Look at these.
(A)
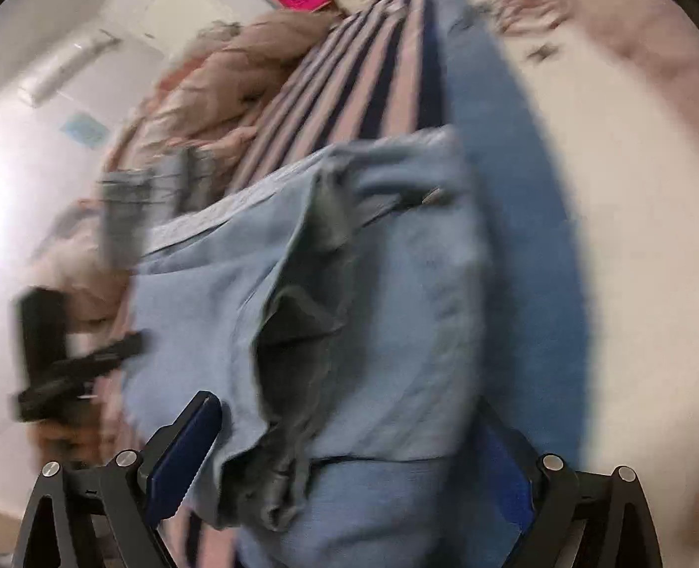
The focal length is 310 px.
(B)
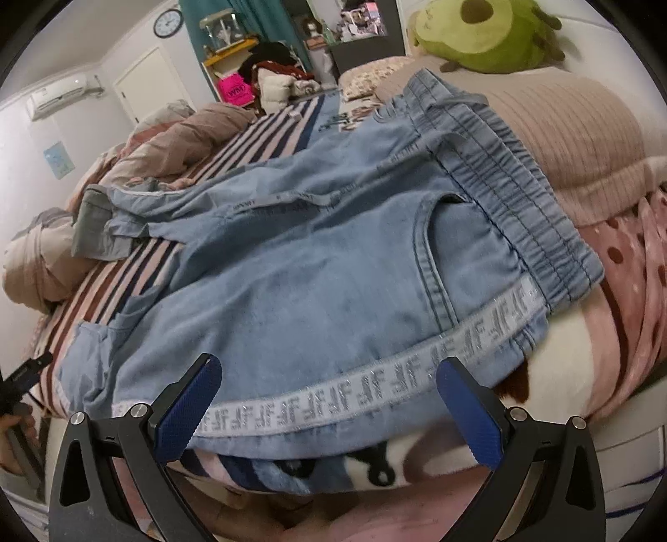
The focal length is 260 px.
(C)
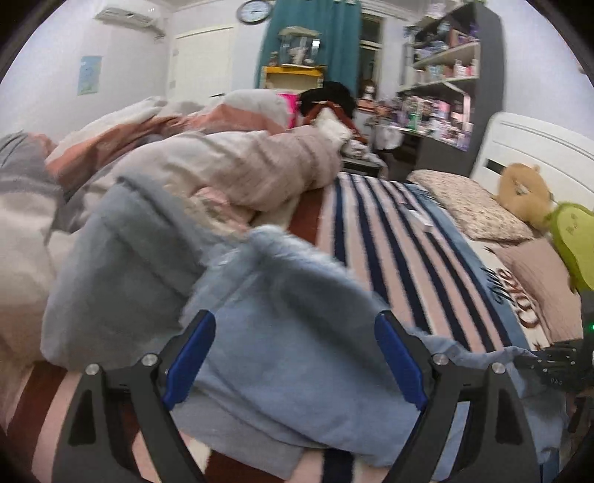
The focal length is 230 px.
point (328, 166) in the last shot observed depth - 0.683m
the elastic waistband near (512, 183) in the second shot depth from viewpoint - 0.130m
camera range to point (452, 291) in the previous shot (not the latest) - 0.126m
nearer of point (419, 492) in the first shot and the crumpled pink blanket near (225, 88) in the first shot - Point (419, 492) in the first shot
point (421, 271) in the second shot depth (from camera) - 0.132m
